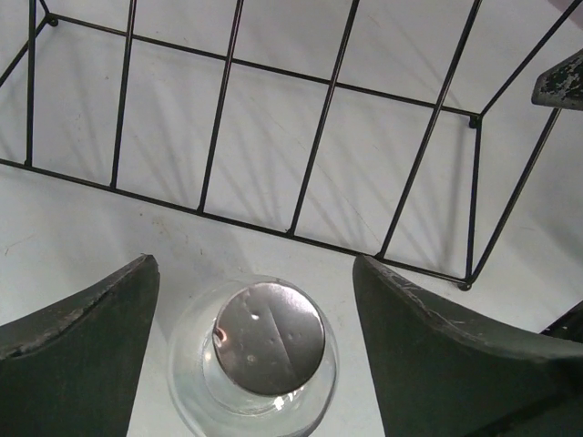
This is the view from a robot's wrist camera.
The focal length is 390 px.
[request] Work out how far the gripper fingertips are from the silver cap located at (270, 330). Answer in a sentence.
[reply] The distance separating the silver cap located at (270, 330) from the fingertips is 36 millimeters.
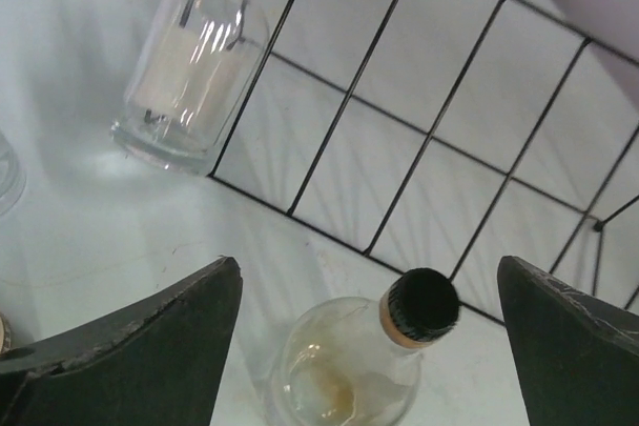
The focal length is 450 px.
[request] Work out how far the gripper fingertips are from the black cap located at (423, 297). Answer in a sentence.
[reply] The distance separating the black cap located at (423, 297) from the fingertips is 37 millimeters.
